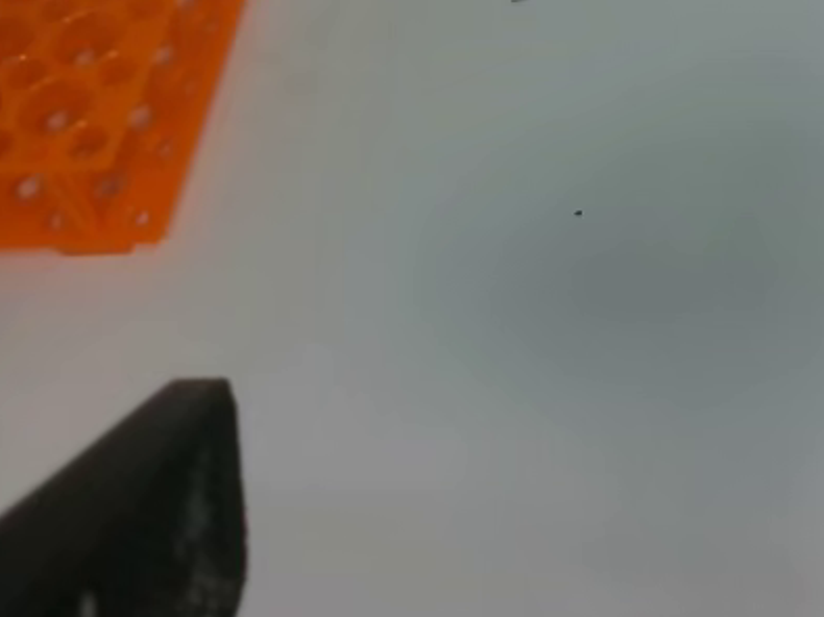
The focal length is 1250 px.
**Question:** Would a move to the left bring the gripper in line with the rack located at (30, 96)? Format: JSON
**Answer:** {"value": true}

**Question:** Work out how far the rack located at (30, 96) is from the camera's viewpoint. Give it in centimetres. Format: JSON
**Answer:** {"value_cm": 46.9}

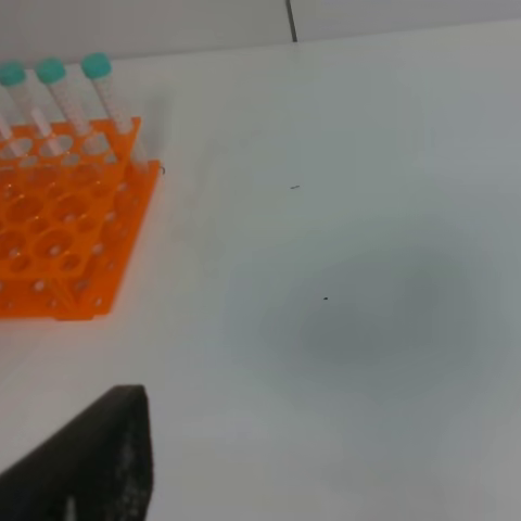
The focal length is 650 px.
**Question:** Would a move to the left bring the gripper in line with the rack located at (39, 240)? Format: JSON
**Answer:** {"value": true}

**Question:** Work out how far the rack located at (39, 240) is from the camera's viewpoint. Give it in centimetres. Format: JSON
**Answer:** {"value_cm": 46.6}

